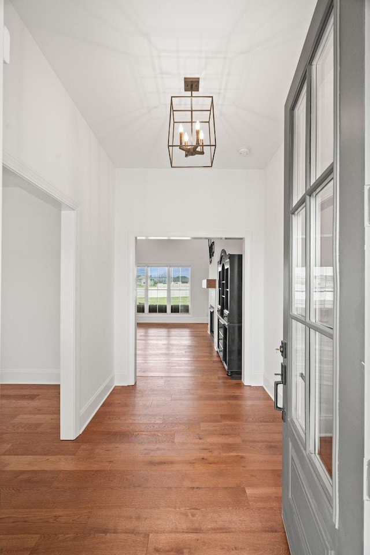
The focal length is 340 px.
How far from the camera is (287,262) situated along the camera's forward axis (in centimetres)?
168

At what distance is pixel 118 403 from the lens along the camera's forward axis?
12.5 ft

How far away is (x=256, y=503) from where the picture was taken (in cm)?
207

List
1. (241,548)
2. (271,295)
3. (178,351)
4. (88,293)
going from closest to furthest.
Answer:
(241,548) < (88,293) < (271,295) < (178,351)

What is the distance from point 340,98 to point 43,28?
6.45 feet

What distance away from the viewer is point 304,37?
2143 millimetres

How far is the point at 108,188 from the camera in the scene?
4148 mm

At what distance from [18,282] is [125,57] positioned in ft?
10.5

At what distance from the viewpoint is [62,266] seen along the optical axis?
2930 mm

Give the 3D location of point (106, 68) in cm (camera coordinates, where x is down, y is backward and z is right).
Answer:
(-149, -243, -56)

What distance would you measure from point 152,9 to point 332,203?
63.3 inches

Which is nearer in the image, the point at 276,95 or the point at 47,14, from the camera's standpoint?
the point at 47,14

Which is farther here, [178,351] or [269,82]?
[178,351]

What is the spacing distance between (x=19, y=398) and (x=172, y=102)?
3544 mm

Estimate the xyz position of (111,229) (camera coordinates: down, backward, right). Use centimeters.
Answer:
(-60, -427, -92)

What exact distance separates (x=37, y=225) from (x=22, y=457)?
284cm

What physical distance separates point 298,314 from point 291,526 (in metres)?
1.03

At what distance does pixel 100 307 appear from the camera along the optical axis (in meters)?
3.80

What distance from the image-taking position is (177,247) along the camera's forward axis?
37.6ft

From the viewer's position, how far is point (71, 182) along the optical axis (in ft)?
9.38

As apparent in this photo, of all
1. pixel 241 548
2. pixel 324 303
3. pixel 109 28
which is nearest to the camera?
pixel 324 303

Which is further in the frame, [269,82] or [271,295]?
[271,295]

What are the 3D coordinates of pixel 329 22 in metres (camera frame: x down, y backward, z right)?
(-0.84, -1.13, 0.48)
